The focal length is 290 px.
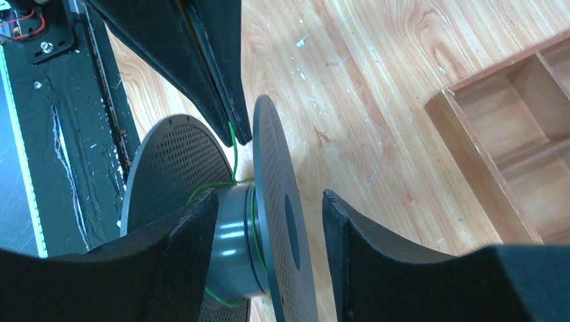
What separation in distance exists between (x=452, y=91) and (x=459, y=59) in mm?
80

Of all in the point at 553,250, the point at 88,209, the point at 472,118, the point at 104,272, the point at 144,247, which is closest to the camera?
the point at 553,250

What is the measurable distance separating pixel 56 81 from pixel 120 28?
1.317ft

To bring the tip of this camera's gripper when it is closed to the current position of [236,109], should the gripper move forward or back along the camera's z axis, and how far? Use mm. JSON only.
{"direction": "back", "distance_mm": 26}

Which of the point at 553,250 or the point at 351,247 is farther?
the point at 351,247

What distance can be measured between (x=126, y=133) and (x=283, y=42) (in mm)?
224

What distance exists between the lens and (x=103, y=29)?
38.9 cm

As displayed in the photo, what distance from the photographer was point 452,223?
0.950ft

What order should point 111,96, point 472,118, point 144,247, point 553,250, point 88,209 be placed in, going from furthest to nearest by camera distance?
1. point 111,96
2. point 88,209
3. point 472,118
4. point 144,247
5. point 553,250

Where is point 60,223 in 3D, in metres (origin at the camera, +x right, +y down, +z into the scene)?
(-0.269, 0.078, 0.347)

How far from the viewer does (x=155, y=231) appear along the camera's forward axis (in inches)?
3.55

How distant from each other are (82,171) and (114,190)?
0.168 feet

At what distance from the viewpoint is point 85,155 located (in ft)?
1.180

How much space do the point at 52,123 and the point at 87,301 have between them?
1.374 feet

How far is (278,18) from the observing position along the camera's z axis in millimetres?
351

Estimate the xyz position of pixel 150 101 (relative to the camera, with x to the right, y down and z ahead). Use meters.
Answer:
(-0.164, -0.072, 0.359)

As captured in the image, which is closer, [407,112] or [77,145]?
[407,112]

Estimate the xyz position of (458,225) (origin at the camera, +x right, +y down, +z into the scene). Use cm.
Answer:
(17.7, 6.6, 28.9)

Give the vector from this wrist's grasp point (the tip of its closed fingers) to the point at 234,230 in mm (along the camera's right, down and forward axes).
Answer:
(-23, 23, 23)

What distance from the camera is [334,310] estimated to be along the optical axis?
0.293m

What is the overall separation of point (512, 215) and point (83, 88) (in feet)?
1.634

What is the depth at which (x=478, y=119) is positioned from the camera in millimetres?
298

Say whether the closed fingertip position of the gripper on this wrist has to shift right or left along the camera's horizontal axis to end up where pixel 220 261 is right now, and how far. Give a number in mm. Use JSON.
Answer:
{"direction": "left", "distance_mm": 31}

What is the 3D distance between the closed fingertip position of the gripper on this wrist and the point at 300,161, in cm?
17.4

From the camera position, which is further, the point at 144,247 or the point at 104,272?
the point at 144,247

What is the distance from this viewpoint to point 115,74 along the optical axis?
374mm

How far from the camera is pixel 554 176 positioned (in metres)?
0.280
